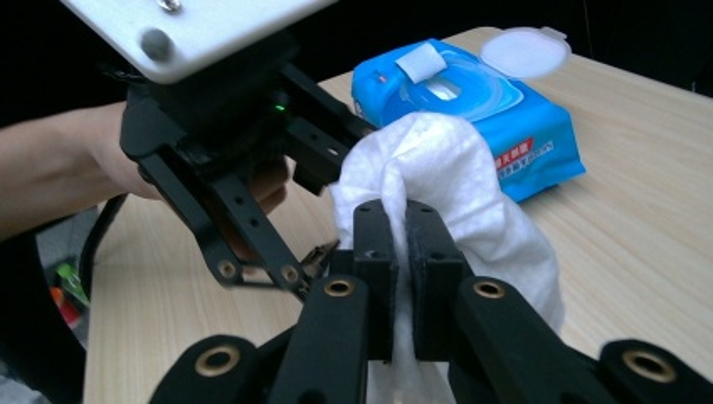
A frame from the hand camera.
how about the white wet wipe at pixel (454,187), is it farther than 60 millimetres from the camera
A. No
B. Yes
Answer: B.
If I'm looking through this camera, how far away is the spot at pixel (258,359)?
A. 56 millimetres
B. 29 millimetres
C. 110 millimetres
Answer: A.
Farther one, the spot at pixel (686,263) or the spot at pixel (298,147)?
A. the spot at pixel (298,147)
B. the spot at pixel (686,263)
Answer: B.
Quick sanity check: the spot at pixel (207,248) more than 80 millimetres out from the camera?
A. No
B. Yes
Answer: B.
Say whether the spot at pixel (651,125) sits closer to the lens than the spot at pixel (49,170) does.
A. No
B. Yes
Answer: A.
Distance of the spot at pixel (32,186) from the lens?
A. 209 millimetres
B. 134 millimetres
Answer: A.
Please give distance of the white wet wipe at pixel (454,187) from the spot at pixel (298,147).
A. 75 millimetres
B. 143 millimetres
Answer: A.
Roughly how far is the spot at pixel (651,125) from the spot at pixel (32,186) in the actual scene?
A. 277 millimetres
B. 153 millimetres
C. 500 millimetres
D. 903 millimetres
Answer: C.
